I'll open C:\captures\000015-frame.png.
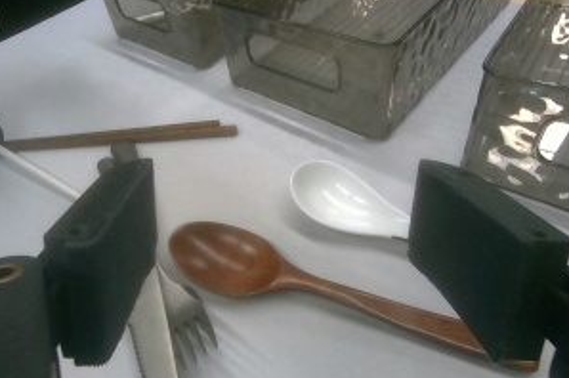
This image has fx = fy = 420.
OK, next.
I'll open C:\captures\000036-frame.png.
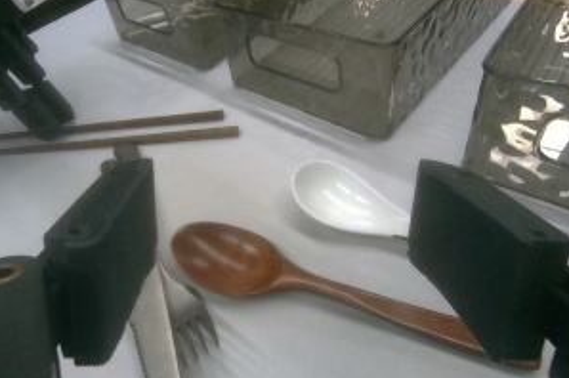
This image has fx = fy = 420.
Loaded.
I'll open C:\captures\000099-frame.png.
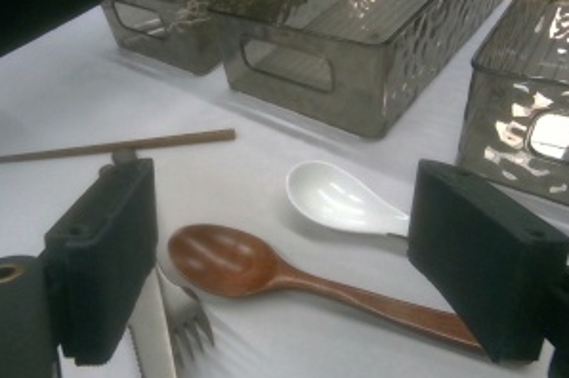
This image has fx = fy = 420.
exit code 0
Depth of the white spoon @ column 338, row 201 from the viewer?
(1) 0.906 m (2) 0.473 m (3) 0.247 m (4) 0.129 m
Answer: (3) 0.247 m
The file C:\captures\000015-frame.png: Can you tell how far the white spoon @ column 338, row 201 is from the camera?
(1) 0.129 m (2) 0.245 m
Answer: (2) 0.245 m
